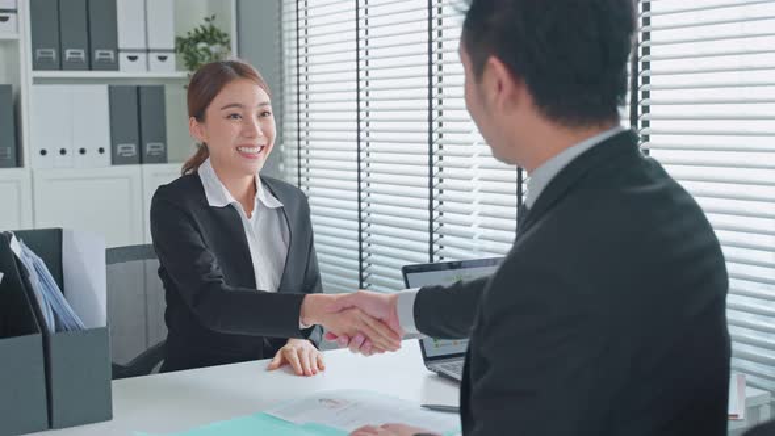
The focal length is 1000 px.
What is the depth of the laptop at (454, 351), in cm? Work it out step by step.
Opposite edges: (451, 261), (452, 381)
Actual size ≈ 25.3 cm
Size in the image = √((452 − 451)² + (381 − 261)²) = 120 px
Depth = focal length × actual size ÷ size in the image = 1000 × 25.3 ÷ 120 = 210.8 cm
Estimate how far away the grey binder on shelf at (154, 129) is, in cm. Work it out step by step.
Opposite edges: (151, 85), (154, 163)
Actual size ≈ 34.2 cm
Size in the image = √((154 − 151)² + (163 − 85)²) = 78 px
Depth = focal length × actual size ÷ size in the image = 1000 × 34.2 ÷ 78 = 438.5 cm
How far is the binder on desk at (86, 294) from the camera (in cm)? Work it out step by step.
Opposite edges: (56, 228), (91, 424)
Actual size ≈ 34.9 cm
Size in the image = √((91 − 56)² + (424 − 228)²) = 199 px
Depth = focal length × actual size ÷ size in the image = 1000 × 34.9 ÷ 199 = 175.4 cm
